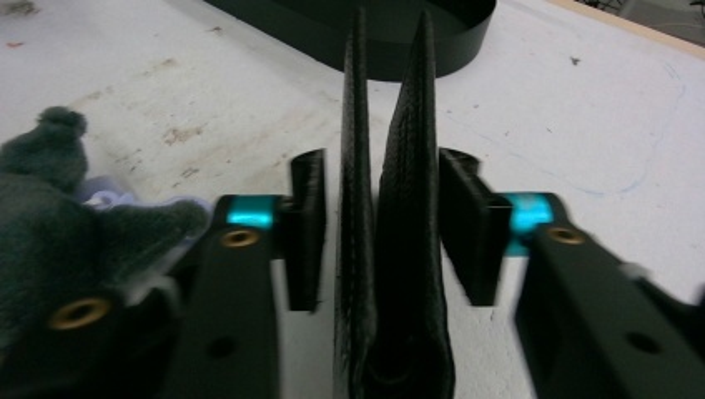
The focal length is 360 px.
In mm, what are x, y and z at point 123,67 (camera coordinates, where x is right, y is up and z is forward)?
(-156, 90, 246)

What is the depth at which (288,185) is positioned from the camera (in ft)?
0.624

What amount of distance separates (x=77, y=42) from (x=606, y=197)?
0.361 m

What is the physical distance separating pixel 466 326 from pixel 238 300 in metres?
0.119

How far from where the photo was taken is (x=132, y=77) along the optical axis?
24.0cm

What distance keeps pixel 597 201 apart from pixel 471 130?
7.9cm

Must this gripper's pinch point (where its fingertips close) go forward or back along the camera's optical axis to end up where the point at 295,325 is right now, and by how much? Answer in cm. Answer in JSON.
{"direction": "forward", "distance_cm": 3.6}

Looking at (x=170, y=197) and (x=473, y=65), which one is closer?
(x=170, y=197)

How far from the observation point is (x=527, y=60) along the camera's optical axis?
0.898 feet

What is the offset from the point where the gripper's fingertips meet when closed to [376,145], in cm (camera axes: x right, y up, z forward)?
(0.5, 3.8, 9.8)

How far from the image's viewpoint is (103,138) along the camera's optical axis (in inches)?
8.09

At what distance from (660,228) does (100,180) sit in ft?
0.911

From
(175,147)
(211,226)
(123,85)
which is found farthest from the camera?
(123,85)

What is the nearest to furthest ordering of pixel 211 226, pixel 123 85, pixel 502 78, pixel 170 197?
pixel 211 226 < pixel 170 197 < pixel 123 85 < pixel 502 78

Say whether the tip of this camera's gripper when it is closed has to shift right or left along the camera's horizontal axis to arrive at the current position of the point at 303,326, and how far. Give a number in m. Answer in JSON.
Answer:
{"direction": "left", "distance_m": 0.029}

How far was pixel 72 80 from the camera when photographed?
0.235m

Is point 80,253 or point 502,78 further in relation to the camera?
point 502,78

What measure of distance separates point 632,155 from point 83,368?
268 millimetres

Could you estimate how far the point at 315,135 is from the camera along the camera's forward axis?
0.700ft

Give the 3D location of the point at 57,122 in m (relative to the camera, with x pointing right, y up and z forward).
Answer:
(-0.131, 0.034, 0.159)

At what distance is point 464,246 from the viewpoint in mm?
92

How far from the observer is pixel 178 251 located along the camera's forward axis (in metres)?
0.147

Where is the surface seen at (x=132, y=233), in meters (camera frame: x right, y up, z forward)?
(-0.084, -0.013, 0.137)

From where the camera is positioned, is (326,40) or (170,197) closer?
(170,197)

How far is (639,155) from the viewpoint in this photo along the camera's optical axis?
0.215 meters

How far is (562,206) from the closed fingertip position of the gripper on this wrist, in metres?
0.050

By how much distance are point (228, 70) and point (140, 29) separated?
0.301ft
